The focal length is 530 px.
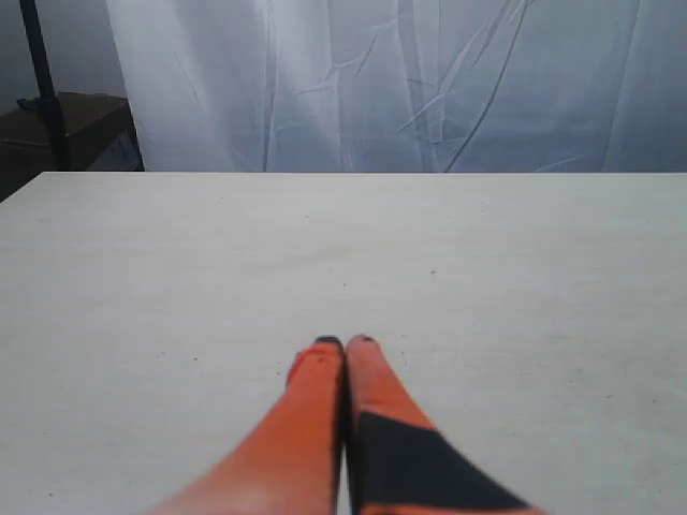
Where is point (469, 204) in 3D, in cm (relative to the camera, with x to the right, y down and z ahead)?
(14.7, -3.4, 60.8)

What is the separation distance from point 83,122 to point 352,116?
42.2 cm

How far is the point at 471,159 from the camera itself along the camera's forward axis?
816mm

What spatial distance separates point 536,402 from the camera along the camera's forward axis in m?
0.35

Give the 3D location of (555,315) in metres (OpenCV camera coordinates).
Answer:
(0.174, 0.067, 0.433)

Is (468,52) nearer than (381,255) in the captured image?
No

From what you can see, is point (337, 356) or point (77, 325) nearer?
point (337, 356)

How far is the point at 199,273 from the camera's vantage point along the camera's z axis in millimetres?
489

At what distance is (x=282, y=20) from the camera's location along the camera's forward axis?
2.393ft

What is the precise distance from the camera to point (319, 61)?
755 mm

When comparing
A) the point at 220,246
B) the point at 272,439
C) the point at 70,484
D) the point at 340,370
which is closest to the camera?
the point at 272,439

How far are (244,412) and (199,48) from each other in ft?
1.83

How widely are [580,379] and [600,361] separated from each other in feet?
0.09

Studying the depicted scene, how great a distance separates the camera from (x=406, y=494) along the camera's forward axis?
0.208 ft

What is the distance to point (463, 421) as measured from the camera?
0.34 metres

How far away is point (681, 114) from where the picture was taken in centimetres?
75.9

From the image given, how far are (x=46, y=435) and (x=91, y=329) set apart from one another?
10.1 cm

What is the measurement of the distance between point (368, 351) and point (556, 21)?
73.6cm

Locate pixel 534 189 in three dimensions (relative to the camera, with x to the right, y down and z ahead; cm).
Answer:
(23.2, -5.4, 64.1)

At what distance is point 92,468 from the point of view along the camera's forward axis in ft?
1.03

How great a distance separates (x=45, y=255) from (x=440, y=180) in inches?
17.58

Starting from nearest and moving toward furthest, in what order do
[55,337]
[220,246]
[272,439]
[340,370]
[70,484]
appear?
[272,439], [340,370], [70,484], [55,337], [220,246]

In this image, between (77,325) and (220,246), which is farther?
(220,246)
